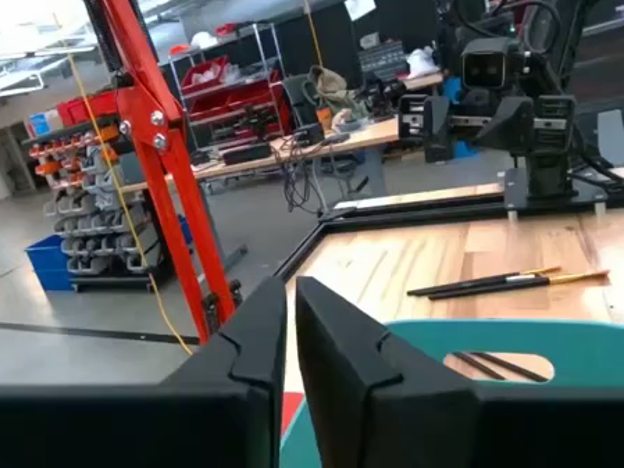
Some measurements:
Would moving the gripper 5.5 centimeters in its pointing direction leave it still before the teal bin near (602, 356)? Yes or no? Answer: Yes.
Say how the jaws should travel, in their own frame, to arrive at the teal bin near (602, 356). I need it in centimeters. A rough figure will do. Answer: It's 19 centimeters to the right, 10 centimeters down and 11 centimeters forward in the gripper's frame.
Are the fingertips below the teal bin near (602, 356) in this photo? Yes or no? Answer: No.
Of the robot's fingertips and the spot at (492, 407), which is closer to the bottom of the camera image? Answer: The spot at (492, 407) is closer to the bottom edge than the robot's fingertips.
